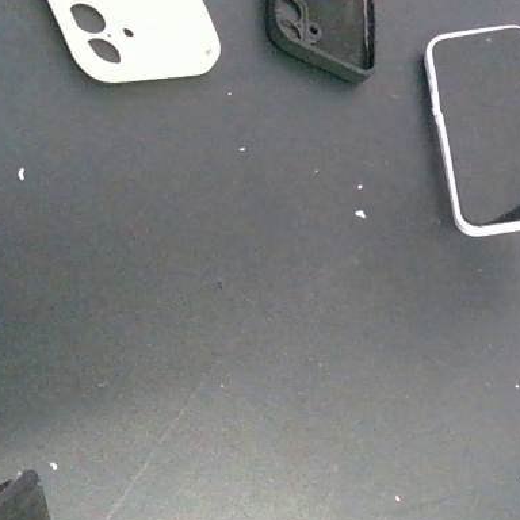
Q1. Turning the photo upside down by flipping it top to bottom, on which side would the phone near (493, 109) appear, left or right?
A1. right

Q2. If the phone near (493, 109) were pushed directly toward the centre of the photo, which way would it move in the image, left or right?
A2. left

